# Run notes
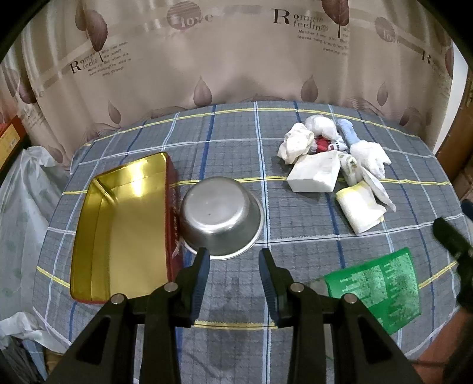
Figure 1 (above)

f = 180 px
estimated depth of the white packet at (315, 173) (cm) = 23.5
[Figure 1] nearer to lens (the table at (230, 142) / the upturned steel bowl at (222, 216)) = upturned steel bowl
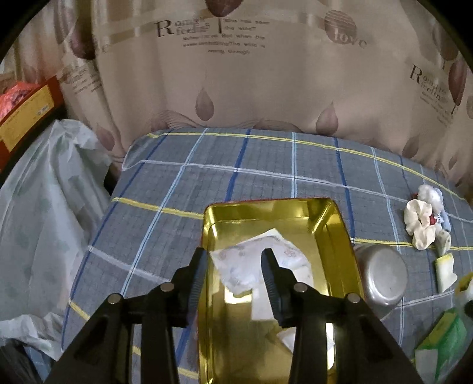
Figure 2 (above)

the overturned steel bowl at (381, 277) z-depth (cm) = 15.5
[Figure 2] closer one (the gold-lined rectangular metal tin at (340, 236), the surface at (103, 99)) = gold-lined rectangular metal tin at (340, 236)
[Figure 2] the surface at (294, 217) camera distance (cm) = 25.5
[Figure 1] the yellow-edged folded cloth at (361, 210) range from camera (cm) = 22.3
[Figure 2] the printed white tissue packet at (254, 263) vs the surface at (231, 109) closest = printed white tissue packet at (254, 263)
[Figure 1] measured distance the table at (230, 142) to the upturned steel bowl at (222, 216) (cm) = 19.6
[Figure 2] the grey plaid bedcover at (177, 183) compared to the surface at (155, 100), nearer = grey plaid bedcover at (177, 183)
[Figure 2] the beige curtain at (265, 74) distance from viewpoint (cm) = 28.5
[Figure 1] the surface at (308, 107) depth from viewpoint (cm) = 39.7
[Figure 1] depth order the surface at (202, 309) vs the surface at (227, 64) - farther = surface at (227, 64)
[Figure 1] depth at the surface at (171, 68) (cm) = 32.9
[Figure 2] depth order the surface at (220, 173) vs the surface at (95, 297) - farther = surface at (220, 173)
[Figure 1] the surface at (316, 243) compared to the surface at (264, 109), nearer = surface at (316, 243)
